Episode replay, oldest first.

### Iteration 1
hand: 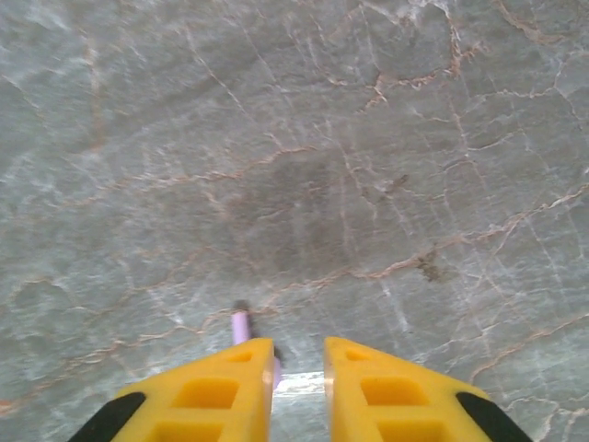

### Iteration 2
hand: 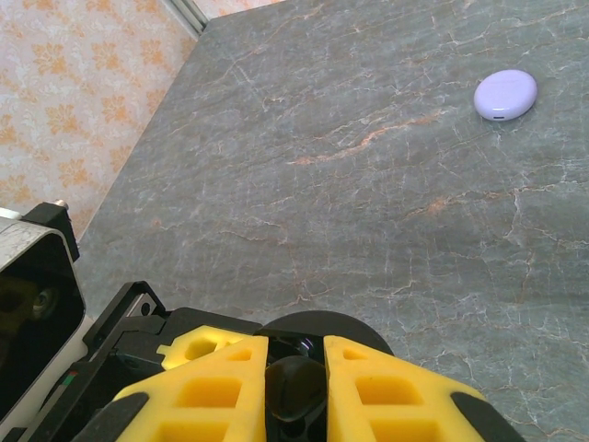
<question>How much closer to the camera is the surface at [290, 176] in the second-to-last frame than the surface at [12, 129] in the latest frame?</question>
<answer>42.8 cm</answer>
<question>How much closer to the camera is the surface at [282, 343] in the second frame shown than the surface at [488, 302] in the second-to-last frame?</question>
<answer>3.0 cm</answer>
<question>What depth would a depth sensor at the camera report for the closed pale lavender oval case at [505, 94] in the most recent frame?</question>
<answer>~31.2 cm</answer>
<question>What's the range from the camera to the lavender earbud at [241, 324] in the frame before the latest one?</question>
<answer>~14.1 cm</answer>
